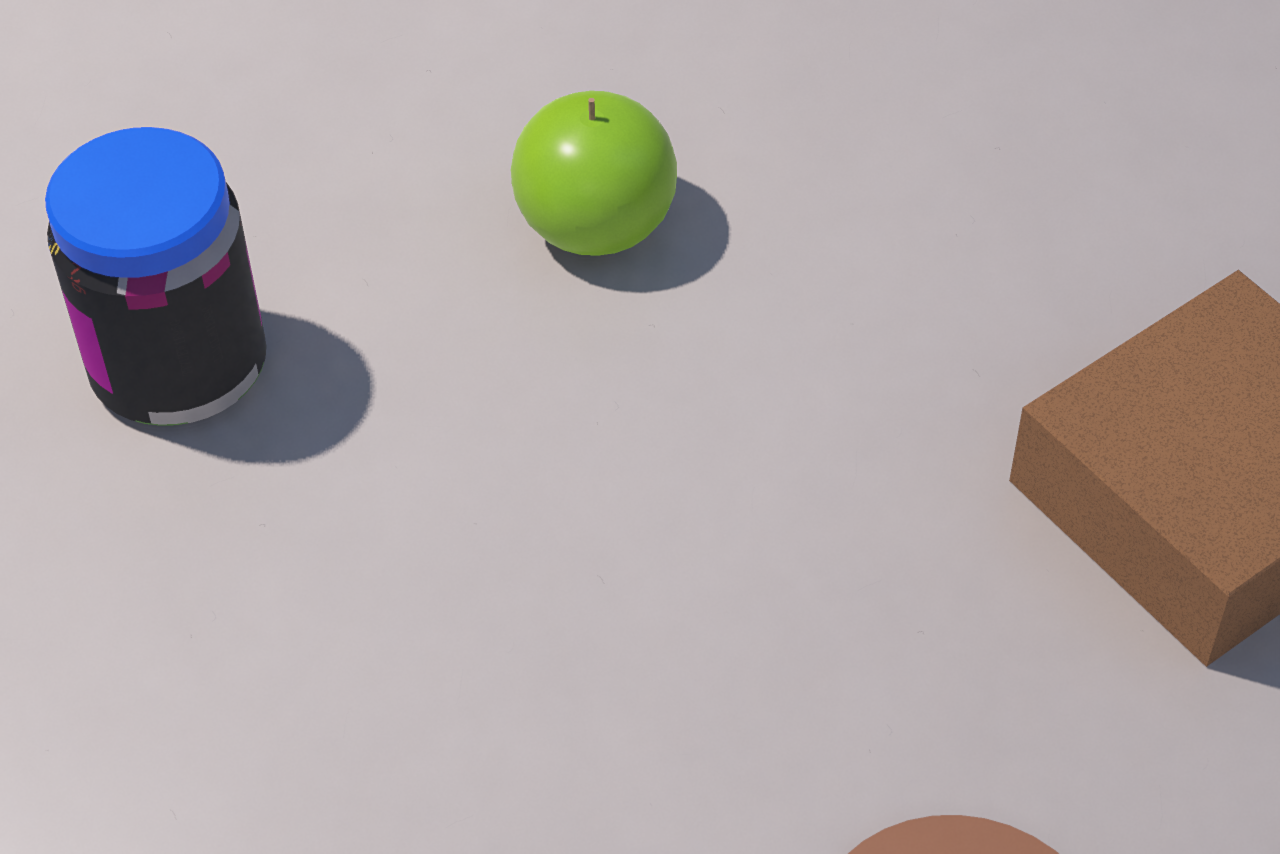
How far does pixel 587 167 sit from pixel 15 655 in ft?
0.945

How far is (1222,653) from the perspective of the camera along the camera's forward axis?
2.917 ft

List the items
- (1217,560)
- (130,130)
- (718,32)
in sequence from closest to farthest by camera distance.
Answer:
(1217,560), (130,130), (718,32)

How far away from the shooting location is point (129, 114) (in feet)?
3.506

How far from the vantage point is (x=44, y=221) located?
1.030 m

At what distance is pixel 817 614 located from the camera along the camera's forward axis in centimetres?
90.4

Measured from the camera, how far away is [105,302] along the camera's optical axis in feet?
2.951

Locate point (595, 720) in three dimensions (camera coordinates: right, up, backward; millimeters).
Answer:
(-16, -105, -877)

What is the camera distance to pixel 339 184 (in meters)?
1.042

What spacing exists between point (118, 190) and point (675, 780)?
11.66 inches

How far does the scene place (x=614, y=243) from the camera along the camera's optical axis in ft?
3.240

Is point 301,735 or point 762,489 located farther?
point 762,489

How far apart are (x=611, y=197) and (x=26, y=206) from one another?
0.257 meters

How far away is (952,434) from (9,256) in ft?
1.300

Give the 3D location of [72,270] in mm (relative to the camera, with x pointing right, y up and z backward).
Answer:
(-208, 57, -899)

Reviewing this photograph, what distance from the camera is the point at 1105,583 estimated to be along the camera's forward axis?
912 millimetres

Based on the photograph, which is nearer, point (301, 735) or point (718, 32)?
point (301, 735)
